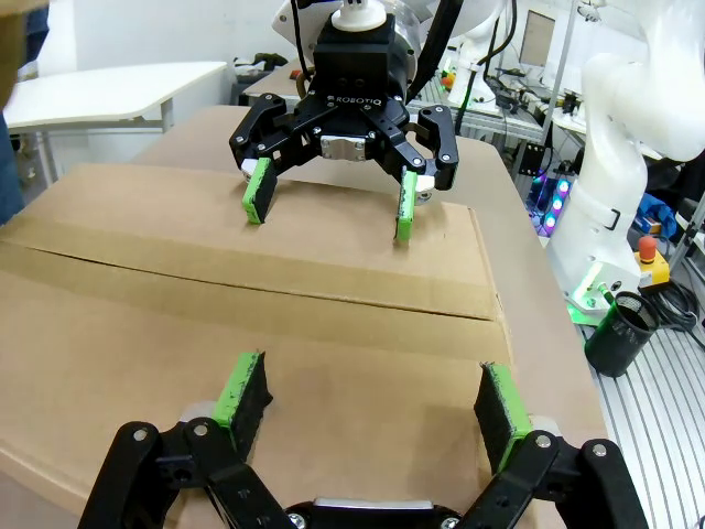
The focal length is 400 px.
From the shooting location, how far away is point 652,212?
1.62 metres

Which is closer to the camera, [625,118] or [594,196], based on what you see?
[625,118]

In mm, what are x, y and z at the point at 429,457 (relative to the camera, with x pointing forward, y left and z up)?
(134, -28, -69)

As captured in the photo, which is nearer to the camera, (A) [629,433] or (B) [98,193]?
(B) [98,193]

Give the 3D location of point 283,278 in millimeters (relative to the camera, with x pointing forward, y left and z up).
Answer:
(206, 36, -4)

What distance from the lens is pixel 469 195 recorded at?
536 millimetres

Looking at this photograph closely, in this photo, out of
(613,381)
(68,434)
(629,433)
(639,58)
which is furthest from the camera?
(639,58)

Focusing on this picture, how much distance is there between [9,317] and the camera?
15.7 centimetres

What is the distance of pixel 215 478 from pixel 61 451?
0.09 meters

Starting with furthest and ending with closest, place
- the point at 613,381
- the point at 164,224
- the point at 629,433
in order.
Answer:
1. the point at 613,381
2. the point at 629,433
3. the point at 164,224

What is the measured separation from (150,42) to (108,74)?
92.0 cm

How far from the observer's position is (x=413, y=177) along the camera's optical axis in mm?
230

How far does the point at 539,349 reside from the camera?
1.063 feet

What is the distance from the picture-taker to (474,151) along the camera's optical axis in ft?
2.23

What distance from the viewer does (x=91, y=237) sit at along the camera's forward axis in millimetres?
217

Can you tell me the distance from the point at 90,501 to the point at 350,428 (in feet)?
0.32

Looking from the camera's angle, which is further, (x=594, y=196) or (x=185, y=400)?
(x=594, y=196)

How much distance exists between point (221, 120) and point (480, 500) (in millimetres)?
751

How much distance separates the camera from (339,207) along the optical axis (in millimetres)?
266

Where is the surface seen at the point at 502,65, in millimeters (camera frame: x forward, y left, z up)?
(2317, -1009, 1376)

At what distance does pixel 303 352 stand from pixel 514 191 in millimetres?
505

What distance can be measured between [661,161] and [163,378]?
2570mm

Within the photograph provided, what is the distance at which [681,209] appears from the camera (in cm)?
69.5
